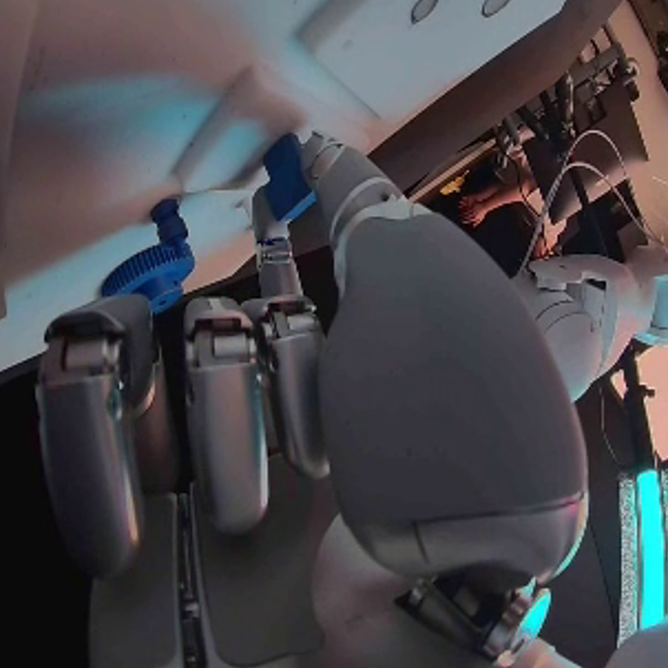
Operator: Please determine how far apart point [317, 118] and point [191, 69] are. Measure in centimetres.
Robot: 6.8 centimetres
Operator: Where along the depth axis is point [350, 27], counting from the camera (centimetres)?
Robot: 7.3 centimetres
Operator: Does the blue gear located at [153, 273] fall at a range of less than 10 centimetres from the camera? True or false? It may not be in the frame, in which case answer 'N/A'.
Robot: false
